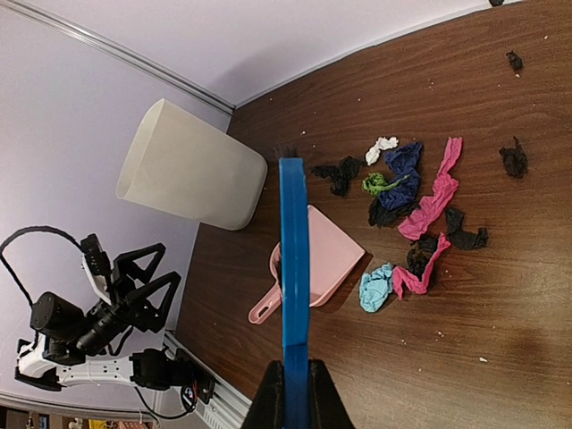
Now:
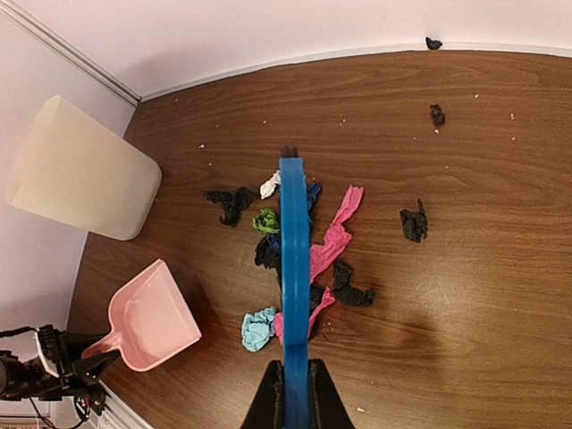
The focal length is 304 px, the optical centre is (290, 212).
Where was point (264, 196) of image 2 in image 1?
[370, 162]
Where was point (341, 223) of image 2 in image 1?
[447, 172]
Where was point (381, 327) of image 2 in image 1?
[497, 267]
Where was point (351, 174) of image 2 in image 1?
[448, 128]
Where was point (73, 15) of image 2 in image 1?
[159, 37]
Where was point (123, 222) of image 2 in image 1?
[234, 210]
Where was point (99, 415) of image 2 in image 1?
[206, 403]
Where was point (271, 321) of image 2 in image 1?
[389, 276]
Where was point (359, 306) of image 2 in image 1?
[474, 247]
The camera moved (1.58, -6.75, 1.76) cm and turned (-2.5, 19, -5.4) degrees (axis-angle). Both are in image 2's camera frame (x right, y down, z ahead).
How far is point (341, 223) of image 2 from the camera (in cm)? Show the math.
Match in image 1: (447, 172)
Lens distortion: too large to triangulate
Estimated depth ≈ 38.0 cm
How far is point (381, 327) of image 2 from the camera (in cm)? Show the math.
Match in image 1: (497, 267)
Lens distortion: too large to triangulate
Estimated depth ≈ 31.6 cm
